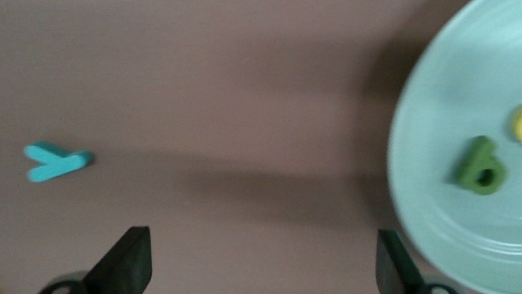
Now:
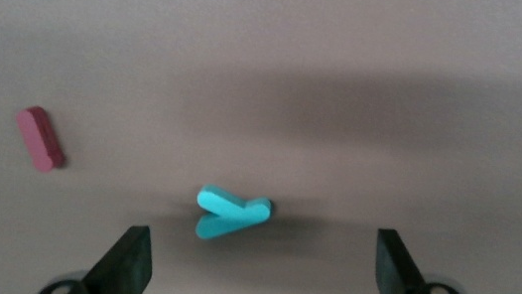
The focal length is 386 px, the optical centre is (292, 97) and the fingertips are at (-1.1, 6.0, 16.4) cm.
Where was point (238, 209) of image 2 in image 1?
[60, 158]
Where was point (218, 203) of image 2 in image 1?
[43, 154]
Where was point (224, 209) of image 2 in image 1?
[49, 159]
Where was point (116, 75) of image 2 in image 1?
out of view
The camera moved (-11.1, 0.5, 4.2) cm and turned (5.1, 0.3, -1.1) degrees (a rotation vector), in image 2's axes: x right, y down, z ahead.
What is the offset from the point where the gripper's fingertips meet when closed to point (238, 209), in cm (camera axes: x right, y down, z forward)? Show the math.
Match in image 1: (60, 158)
Lens distortion: small
With the camera's turn undone = (60, 158) rotated by (-5.1, -0.3, 1.1) degrees = (52, 189)
Parallax in x = 52 - 238 = -186 px
Pixels from centre = 52 - 292 = -240 px
Depth = (focal length * move right - pixels from centre * move ahead) / parallax = (386 * (-11.1) - (-240) * 4.2) / (-186) = (-4284.6 - (-1008)) / (-186) = -3276.6 / (-186) = 17.6 cm
Right of the camera = (x - centre x) * depth / focal length = (238 - 292) * 17.6 / 386 = -2.5 cm
Down from the camera = (y - centre y) * depth / focal length = (209 - 97) * 17.6 / 386 = 5.1 cm
Offset = (right, down, depth) - fingertips = (-2.5, 5.1, 17.6) - (-1.1, 6.0, 16.4) = (-1.4, -0.9, 1.2) cm
Between the fingers? maybe
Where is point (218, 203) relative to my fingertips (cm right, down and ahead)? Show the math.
Match in image 1: (43, 154)
Lens distortion: small
With the camera's turn undone = (43, 154) rotated by (-5.1, -0.3, 1.1) degrees = (34, 185)
Parallax in x = 34 - 218 = -184 px
Pixels from centre = 34 - 292 = -258 px
Depth = (focal length * move right - pixels from centre * move ahead) / parallax = (386 * (-11.1) - (-258) * 4.2) / (-184) = (-4284.6 - (-1083.6)) / (-184) = -3201 / (-184) = 17.4 cm
Right of the camera = (x - centre x) * depth / focal length = (218 - 292) * 17.4 / 386 = -3.3 cm
Down from the camera = (y - centre y) * depth / focal length = (203 - 97) * 17.4 / 386 = 4.8 cm
Offset = (right, down, depth) - fingertips = (-3.3, 4.8, 17.4) - (-1.1, 6.0, 16.4) = (-2.2, -1.2, 1.0) cm
Between the fingers? maybe
